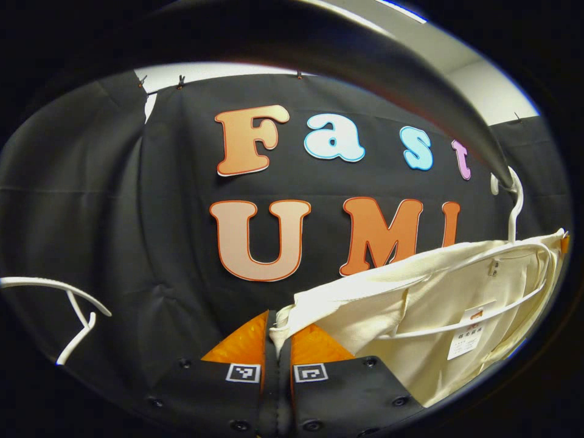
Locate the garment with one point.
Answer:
[425, 303]

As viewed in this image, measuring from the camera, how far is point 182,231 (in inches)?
22.17

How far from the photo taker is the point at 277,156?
618 millimetres

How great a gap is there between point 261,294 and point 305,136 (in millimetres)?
644

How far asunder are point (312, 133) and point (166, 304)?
838 mm

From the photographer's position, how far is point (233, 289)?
59.7cm

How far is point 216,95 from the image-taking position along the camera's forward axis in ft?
2.018

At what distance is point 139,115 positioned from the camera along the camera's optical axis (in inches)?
20.55

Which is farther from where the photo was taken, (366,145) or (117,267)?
(366,145)

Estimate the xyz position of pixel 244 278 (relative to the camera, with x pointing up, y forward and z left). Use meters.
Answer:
(-0.221, 0.594, 0.152)

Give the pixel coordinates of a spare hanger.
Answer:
[71,303]

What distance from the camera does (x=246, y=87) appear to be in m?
0.627

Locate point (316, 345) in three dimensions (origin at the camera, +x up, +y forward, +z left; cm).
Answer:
(-7.9, 8.6, -1.5)

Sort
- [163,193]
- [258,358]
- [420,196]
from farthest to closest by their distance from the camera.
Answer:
1. [420,196]
2. [163,193]
3. [258,358]

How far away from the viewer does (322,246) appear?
24.66 inches

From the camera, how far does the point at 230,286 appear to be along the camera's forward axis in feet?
1.950

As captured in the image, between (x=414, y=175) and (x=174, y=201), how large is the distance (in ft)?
2.927

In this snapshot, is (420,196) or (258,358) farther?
(420,196)

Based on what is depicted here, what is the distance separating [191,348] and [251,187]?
706mm
